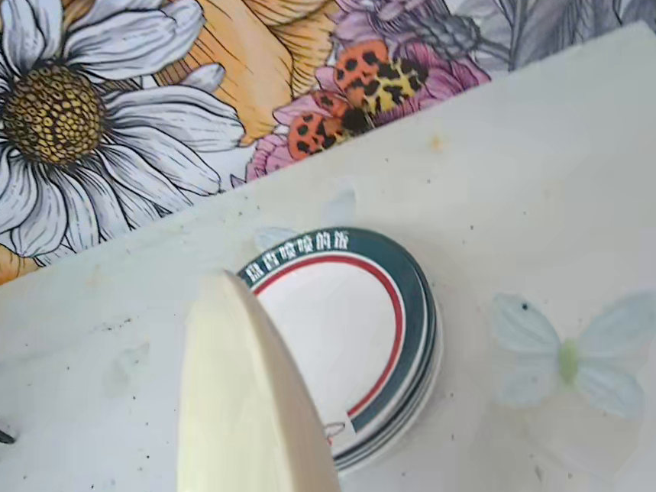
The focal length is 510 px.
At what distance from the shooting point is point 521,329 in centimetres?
33.8

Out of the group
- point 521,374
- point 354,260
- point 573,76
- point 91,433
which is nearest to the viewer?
point 521,374

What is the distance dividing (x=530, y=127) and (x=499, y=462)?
0.919ft

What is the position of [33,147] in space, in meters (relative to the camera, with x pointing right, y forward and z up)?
(-0.280, 0.531, 0.082)

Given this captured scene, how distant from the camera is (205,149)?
553 mm

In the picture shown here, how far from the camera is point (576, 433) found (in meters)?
0.283

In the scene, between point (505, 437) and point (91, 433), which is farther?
point (91, 433)

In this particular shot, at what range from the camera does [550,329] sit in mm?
330

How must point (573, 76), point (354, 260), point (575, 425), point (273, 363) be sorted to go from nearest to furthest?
1. point (273, 363)
2. point (575, 425)
3. point (354, 260)
4. point (573, 76)

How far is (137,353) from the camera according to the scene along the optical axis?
46.8 cm

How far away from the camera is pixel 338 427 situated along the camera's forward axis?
0.302m

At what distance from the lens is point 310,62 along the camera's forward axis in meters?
0.509

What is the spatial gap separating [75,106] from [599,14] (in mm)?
492

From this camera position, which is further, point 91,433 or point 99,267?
point 99,267

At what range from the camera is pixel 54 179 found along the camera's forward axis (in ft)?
1.823

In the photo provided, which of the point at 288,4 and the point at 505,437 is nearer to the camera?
the point at 505,437

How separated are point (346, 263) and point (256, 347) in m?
0.301

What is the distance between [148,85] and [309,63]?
0.147 m

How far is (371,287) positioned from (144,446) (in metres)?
0.217

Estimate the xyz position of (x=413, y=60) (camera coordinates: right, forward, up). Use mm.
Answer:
(82, 519, 157)

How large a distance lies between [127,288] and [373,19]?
13.14 inches

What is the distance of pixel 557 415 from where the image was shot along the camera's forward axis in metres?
0.294

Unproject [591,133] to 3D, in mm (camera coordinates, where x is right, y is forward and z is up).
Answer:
(214, 426, 81)
